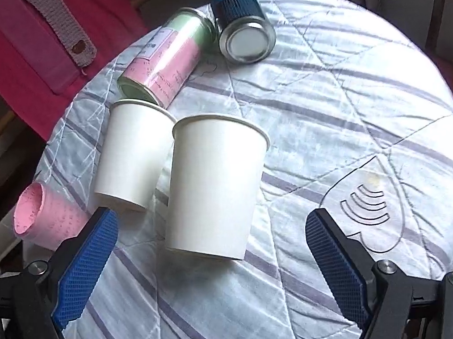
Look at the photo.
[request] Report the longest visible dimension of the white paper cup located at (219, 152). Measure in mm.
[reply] 87 millimetres
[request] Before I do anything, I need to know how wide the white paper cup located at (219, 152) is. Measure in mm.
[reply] 58 millimetres
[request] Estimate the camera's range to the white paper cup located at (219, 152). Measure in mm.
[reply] 172 millimetres
